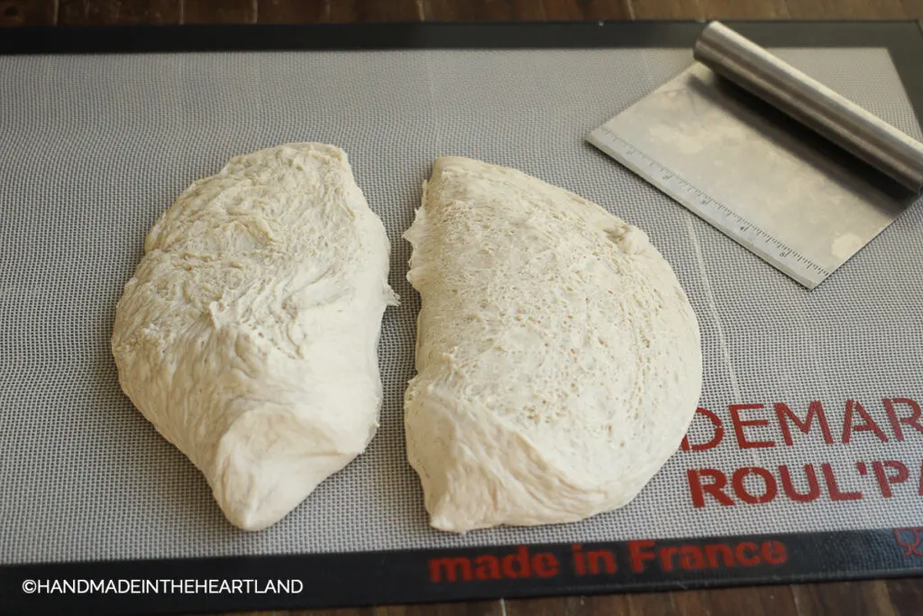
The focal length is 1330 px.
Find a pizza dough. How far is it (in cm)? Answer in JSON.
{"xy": [261, 326], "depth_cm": 63.0}
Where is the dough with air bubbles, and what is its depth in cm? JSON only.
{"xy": [540, 353], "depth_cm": 63.8}
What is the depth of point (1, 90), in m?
0.776
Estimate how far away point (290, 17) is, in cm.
83.9
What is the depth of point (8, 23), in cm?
82.2
